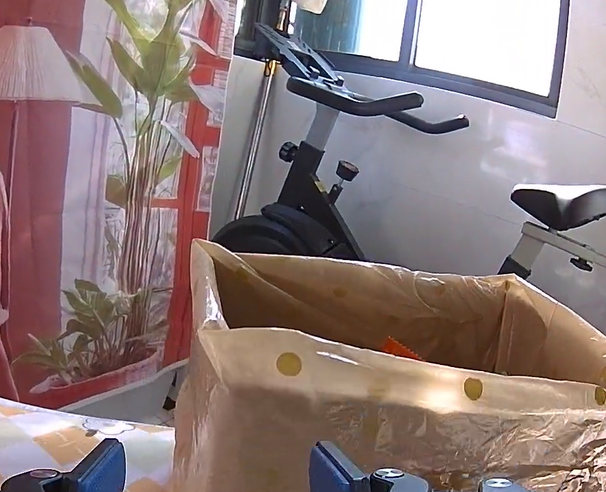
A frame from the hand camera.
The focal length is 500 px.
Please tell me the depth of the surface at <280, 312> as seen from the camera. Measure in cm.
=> The surface at <280, 312> is at a depth of 39.8cm.
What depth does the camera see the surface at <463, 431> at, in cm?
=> The surface at <463, 431> has a depth from the camera of 22.6cm.
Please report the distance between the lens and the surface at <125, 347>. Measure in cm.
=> The range from the camera to the surface at <125, 347> is 101.0cm.
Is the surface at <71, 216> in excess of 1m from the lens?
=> No
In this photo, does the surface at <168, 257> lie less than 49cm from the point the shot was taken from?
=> No
